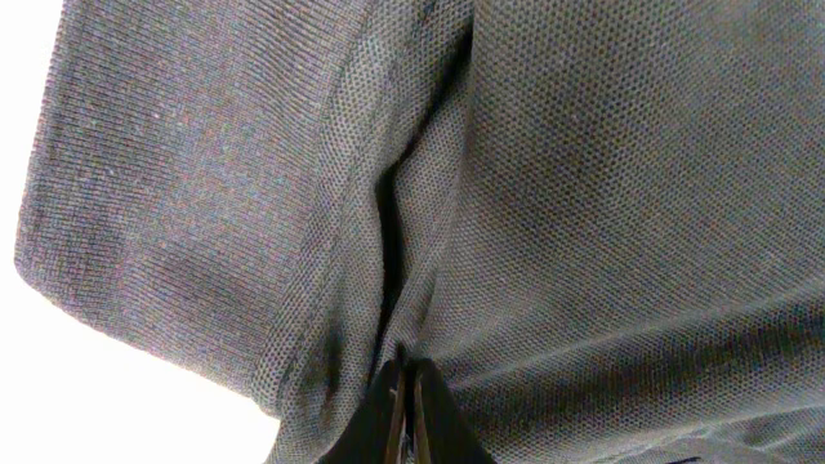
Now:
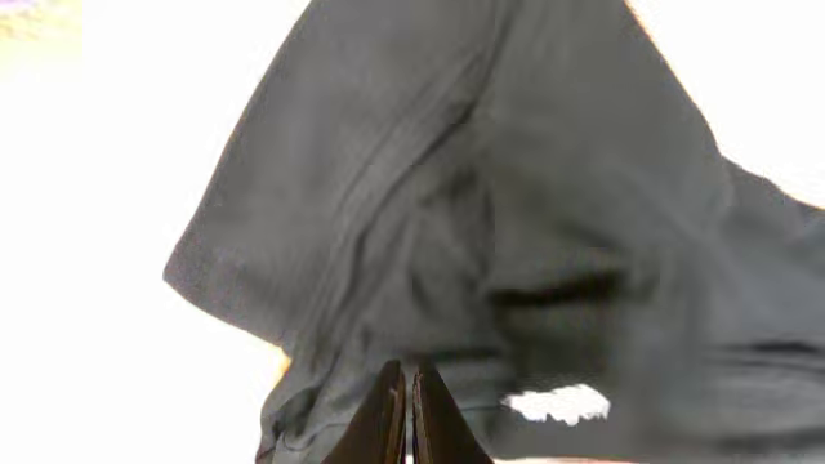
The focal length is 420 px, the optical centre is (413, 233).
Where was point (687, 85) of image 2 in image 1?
out of view
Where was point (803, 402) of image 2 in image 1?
out of view
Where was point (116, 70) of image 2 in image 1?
out of view
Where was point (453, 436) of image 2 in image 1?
on the gripper
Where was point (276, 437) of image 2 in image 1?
out of view
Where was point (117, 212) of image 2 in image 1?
out of view
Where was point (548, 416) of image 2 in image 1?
out of view
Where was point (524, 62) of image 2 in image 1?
out of view
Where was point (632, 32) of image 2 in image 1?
out of view
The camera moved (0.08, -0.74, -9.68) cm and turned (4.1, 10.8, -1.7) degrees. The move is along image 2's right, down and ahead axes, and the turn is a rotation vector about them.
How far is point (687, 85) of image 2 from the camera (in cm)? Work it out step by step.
In image 1: out of view, so can't triangulate
Depth ~ 21.6 cm
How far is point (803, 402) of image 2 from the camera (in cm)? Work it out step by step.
In image 1: out of view, so can't triangulate
Depth ~ 33.3 cm
